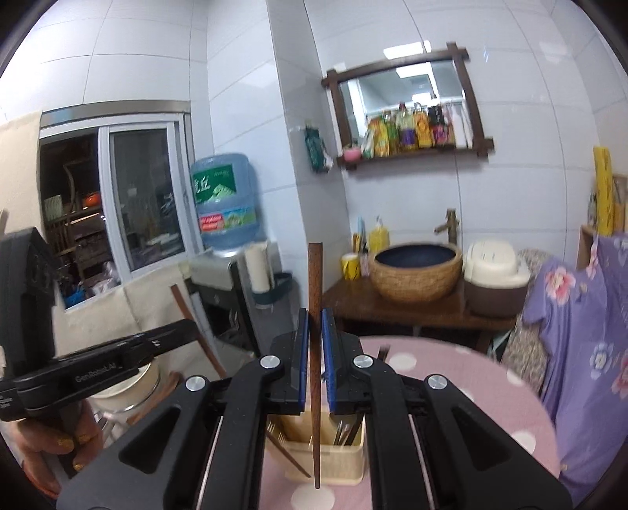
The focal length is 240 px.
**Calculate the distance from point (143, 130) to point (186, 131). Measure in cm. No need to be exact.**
23 cm

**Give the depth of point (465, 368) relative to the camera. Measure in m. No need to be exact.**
0.45 m

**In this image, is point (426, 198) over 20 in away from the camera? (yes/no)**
Yes

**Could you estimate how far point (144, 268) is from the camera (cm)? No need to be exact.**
88 cm

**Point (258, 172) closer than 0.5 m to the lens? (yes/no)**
No

